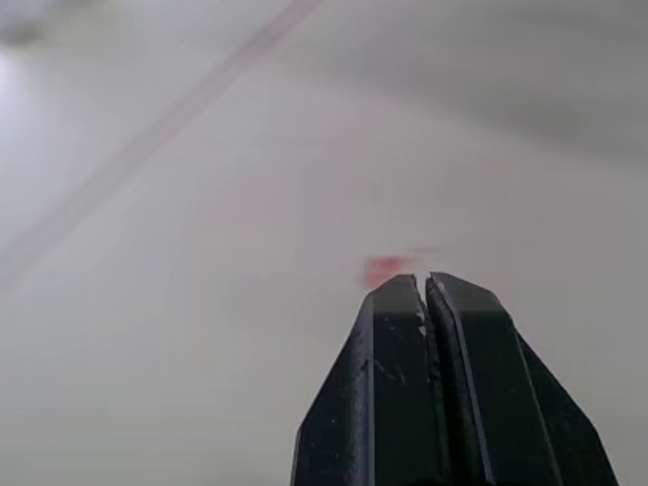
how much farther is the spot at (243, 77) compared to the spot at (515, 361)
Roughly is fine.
22 cm.

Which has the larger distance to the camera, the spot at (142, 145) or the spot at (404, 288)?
The spot at (142, 145).

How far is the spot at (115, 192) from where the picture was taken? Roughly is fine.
25 cm.

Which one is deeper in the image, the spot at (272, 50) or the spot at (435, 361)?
The spot at (272, 50).

